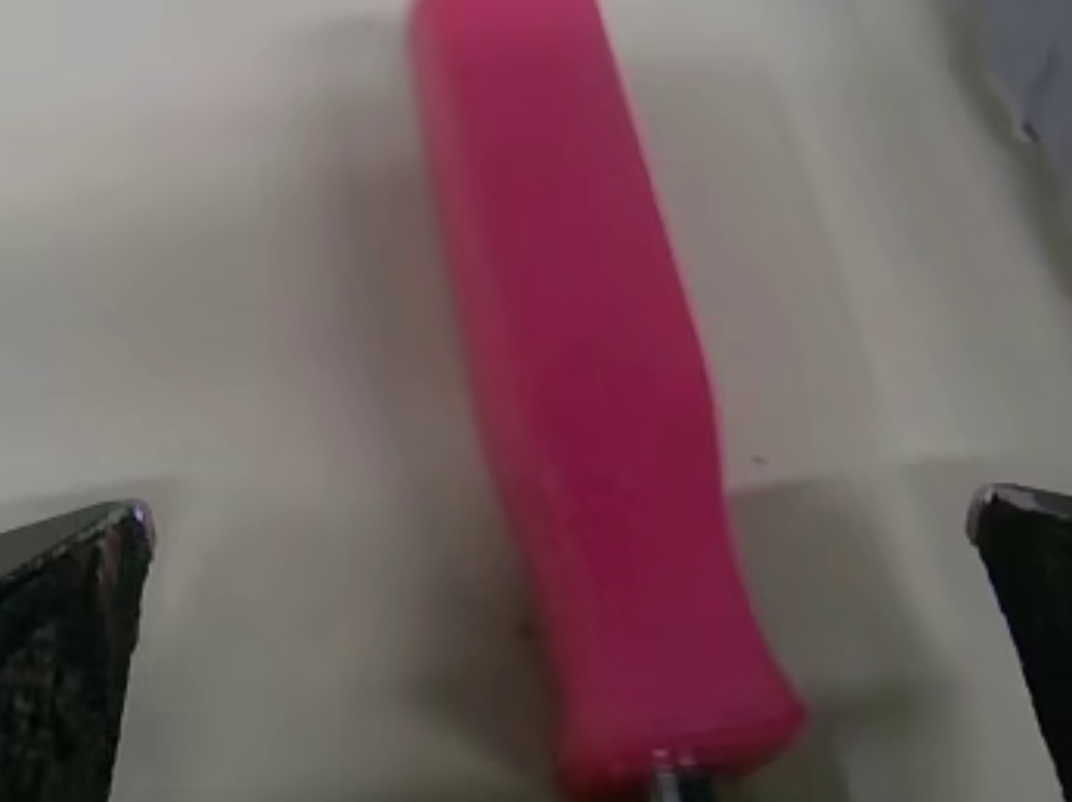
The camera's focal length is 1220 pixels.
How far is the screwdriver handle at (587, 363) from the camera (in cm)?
10.3
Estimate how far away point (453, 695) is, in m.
0.10
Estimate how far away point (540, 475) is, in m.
0.10
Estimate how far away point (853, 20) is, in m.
0.14
